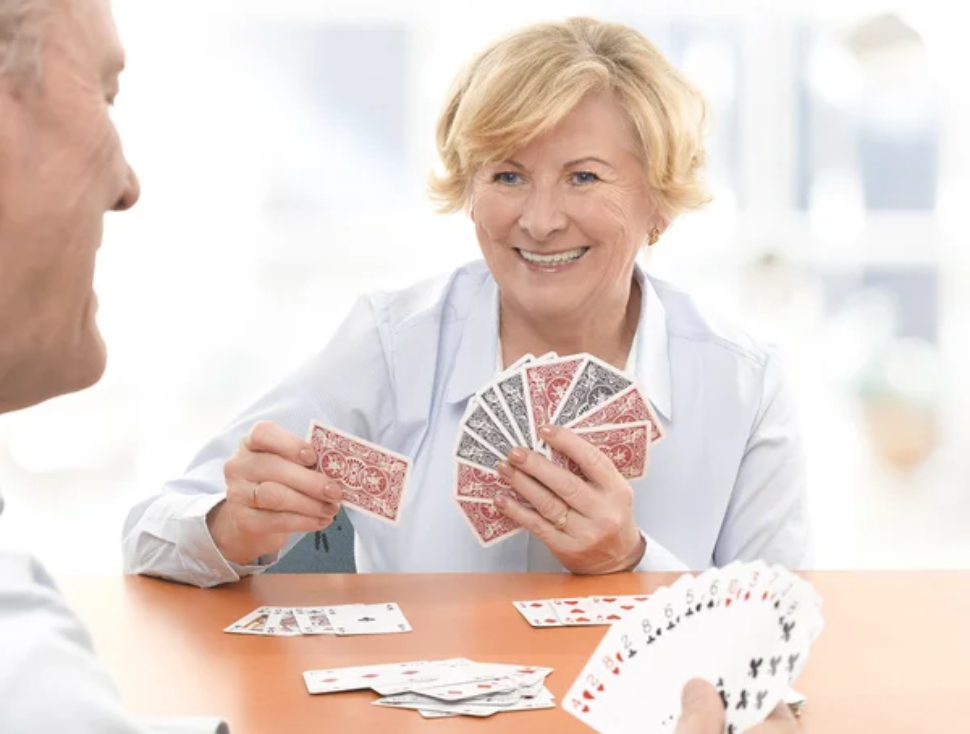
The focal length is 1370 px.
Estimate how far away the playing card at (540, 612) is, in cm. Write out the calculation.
Edge pixels: (512, 603), (561, 625)
Actual size ≈ 8.3 cm
Size in the image = sqrt((561 - 512)^2 + (625 - 603)^2) = 54 px
Depth = focal length * actual size / size in the image = 1370 * 8.3 / 54 = 210.6 cm
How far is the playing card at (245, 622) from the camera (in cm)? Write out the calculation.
Edge pixels: (223, 629), (264, 629)
Actual size ≈ 6.2 cm
Size in the image = 264 - 223 = 41 px
Depth = focal length * actual size / size in the image = 1370 * 6.2 / 41 = 207.2 cm
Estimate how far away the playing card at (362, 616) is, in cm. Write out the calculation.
Edge pixels: (328, 620), (406, 617)
Actual size ≈ 12.1 cm
Size in the image = sqrt((406 - 328)^2 + (620 - 617)^2) = 78 px
Depth = focal length * actual size / size in the image = 1370 * 12.1 / 78 = 212.5 cm
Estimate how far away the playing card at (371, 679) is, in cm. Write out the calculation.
Edge pixels: (302, 679), (440, 666)
Actual size ≈ 18.2 cm
Size in the image = sqrt((440 - 302)^2 + (679 - 666)^2) = 139 px
Depth = focal length * actual size / size in the image = 1370 * 18.2 / 139 = 179.4 cm
